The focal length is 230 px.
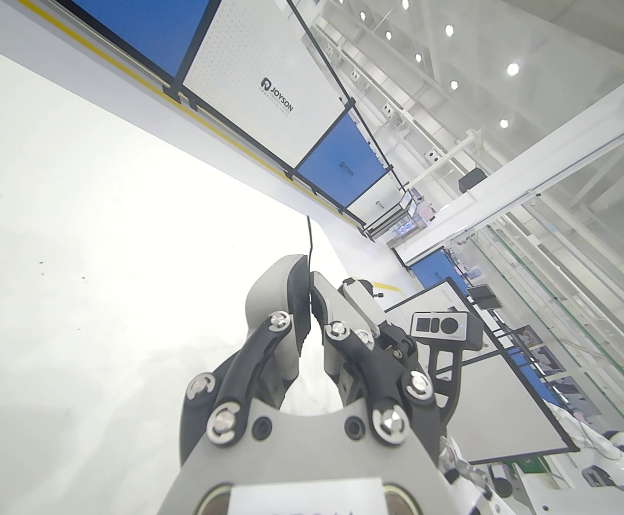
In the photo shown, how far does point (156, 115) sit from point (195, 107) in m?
0.556

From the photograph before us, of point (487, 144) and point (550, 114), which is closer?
point (550, 114)

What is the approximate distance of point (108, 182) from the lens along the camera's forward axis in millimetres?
270

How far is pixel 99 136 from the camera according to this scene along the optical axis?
0.296m

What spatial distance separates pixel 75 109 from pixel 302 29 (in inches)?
85.02

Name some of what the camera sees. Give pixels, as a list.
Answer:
- zip tie (309,236)

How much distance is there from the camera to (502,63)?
3.193 meters

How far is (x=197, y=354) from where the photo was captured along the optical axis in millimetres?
238

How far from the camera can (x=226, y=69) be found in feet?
5.704

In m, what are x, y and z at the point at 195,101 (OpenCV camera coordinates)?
(-0.986, -1.471, 1.867)

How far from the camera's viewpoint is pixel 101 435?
0.154 meters

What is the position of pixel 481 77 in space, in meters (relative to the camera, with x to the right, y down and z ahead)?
(2.940, -3.330, 3.643)

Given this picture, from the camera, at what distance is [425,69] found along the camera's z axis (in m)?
4.630

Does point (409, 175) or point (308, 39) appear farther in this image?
point (409, 175)

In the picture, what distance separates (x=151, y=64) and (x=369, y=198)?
9.305ft

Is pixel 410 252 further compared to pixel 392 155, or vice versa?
pixel 392 155

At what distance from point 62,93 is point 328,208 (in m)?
3.044

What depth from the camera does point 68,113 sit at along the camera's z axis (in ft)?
0.910
